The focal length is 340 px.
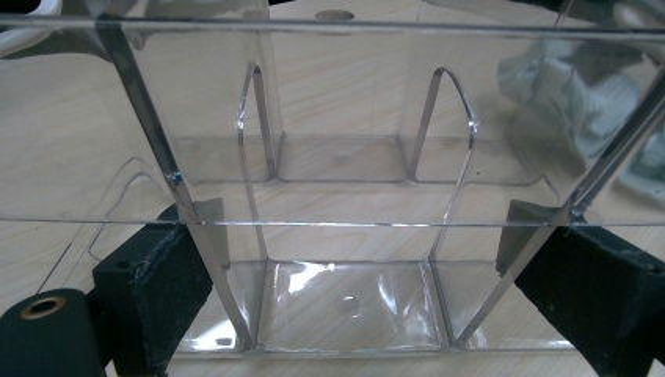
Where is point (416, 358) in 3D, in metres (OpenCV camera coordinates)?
(0.033, 0.068, 0.135)

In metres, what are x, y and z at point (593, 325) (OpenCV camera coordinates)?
(0.055, 0.029, 0.071)

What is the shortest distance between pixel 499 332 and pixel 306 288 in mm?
84

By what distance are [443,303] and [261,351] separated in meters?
0.08

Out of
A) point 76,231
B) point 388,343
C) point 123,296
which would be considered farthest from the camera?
point 76,231

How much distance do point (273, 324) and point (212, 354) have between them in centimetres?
2.5

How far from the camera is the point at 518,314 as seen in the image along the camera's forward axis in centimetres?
14.7

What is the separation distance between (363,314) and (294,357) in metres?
0.03

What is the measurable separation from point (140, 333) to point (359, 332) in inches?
3.59

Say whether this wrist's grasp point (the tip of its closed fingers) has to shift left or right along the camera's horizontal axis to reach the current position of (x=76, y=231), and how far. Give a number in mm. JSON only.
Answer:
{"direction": "left", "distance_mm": 145}

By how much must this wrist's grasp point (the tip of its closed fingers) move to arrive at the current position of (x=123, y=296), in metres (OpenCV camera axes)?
(-0.046, 0.011, -0.055)

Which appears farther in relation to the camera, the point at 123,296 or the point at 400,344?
the point at 400,344

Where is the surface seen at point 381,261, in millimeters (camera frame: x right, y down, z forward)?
(24, 36, 168)

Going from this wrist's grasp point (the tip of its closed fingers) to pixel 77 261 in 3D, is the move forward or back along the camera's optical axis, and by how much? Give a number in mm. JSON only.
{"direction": "forward", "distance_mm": 52}

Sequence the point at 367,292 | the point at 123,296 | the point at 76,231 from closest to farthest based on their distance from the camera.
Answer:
the point at 123,296 < the point at 367,292 < the point at 76,231

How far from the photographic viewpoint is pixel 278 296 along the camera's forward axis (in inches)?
5.85

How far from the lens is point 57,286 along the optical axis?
0.509 feet

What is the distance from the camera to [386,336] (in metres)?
0.13

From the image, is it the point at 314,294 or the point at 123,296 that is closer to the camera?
the point at 123,296

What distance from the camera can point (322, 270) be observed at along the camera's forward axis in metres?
0.16

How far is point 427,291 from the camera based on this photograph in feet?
0.50

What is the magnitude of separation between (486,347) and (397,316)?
36 millimetres

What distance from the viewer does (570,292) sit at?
7.6 centimetres

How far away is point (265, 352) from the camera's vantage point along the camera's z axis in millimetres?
124

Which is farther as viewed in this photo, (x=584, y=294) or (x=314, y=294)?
(x=314, y=294)

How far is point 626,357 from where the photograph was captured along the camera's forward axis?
66mm

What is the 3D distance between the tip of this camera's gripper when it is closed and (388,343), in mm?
57
